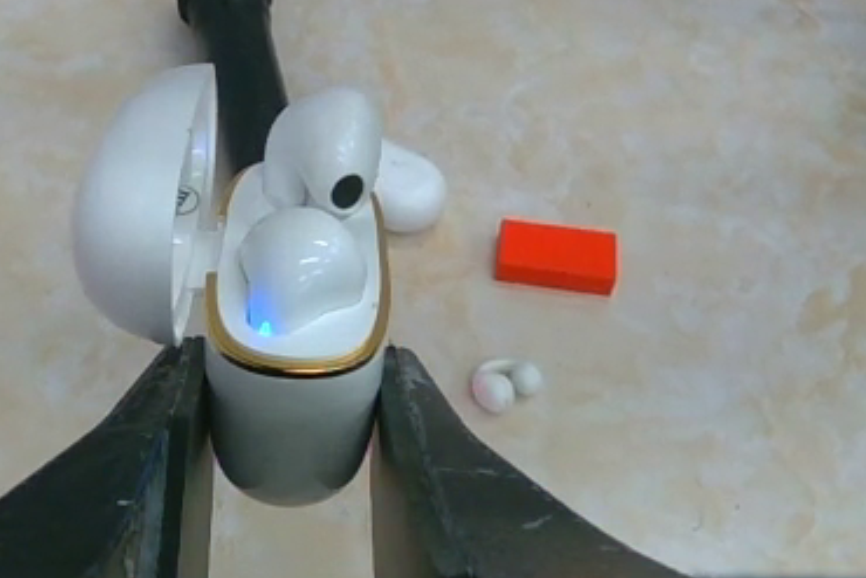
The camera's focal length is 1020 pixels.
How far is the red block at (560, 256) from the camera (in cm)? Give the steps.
Real size ≈ 5.2 cm
Opposite edges: (496, 249), (617, 264)
Apparent size = √((617 - 496)² + (264 - 249)²) = 122 px
Distance = focal length × real size / apparent size = 1020 × 5.2 / 122 = 43.5 cm
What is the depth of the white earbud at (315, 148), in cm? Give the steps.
Real size ≈ 1.5 cm
Opposite edges: (268, 141), (379, 158)
Apparent size = √((379 - 268)² + (158 - 141)²) = 112 px
Distance = focal length × real size / apparent size = 1020 × 1.5 / 112 = 13.7 cm
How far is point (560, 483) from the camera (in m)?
0.388
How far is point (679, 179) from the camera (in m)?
0.477
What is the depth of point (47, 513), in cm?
8.5
